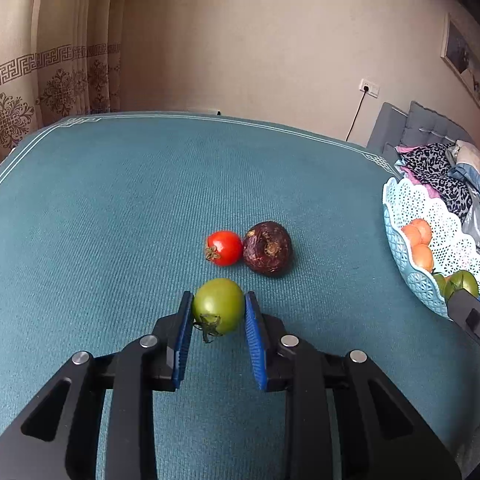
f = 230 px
If the camera were focused on the dark wrinkled fruit near (267,252), would switching to the green tomato near (218,302) mean focusing nearer? -> Yes
If I pad the canvas so the teal cloth near (79,244) ends up centred, which side needs the extra padding, left or right? -> Left
Measured horizontally, which side edge of the photo is a longer distance from the pale blue lattice basket near (405,200): right or left? -> Left
